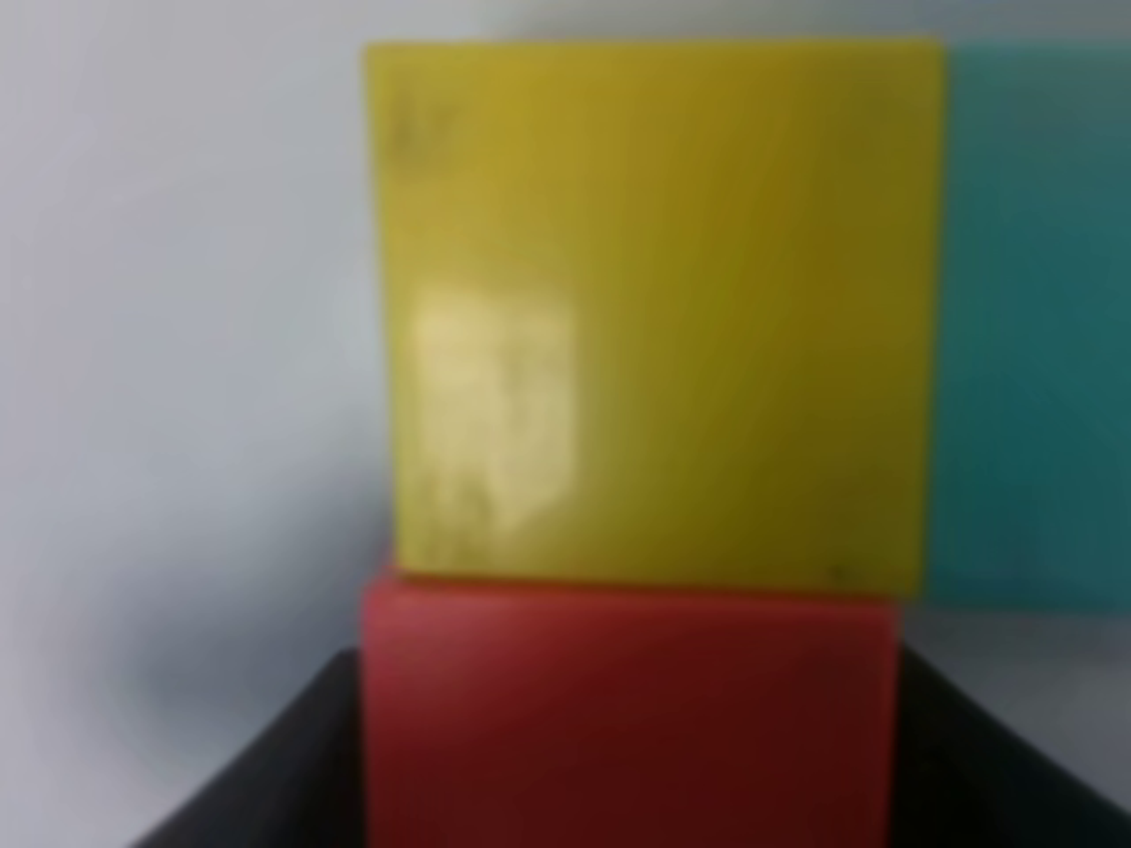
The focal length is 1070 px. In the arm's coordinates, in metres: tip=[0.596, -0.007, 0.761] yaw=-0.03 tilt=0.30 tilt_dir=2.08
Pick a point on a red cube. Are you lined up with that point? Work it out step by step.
Red cube: at (628, 716)
Where the gripper would land: (591, 693)
Error right in the picture ≈ 0.006 m
Error up in the picture ≈ 0.008 m, ignoring height (the point only appears below the landing spot because of the viewpoint)
Picture right, in the arm's axes = (cos(yaw), sin(yaw)) = (cos(-0.03), sin(-0.03)) = (1.000, -0.030)
Picture up, in the arm's axes = (-sin(yaw), cos(yaw)) = (0.030, 1.000)
Move = error right · picture right + error up · picture up = 0.006 · (1.000, -0.030) + 0.008 · (0.030, 1.000) = (0.006, 0.008) m
New position = tip + move = (0.596, -0.007) + (0.006, 0.008) = (0.602, 0.001) m
Distance to move = √(0.006² + 0.008²) = 0.010 m
Lined up (within 0.02 m)? 0.010 < 0.02, so yes
